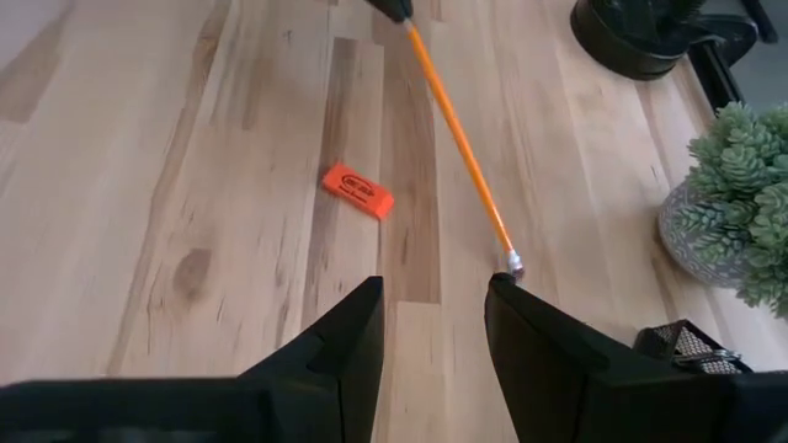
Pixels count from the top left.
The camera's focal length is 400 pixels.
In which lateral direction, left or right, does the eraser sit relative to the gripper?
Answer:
Left
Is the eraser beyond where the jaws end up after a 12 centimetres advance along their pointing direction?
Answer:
Yep
